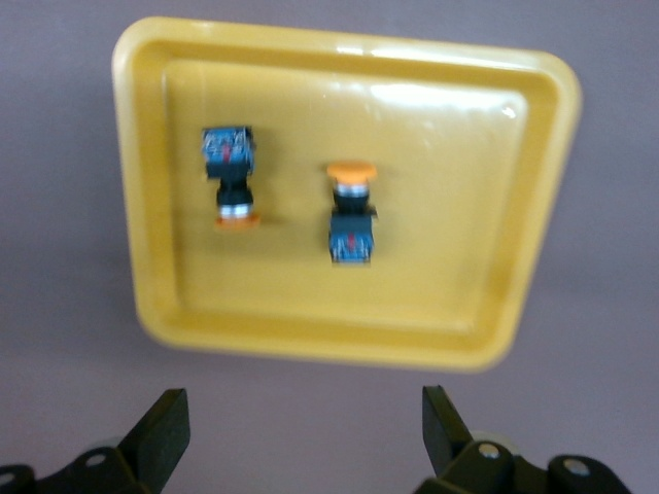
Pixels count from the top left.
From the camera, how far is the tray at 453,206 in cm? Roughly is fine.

Around 34 centimetres.

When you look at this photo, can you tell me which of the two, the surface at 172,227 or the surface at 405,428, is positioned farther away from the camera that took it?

The surface at 405,428.

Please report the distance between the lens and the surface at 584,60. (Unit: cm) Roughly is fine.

Around 29 centimetres.

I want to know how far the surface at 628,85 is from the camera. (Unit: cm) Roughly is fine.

Around 30 centimetres.

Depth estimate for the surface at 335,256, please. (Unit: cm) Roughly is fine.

Around 33 centimetres.

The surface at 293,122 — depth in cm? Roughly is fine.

Around 32 centimetres.

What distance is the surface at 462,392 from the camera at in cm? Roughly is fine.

Around 40 centimetres.

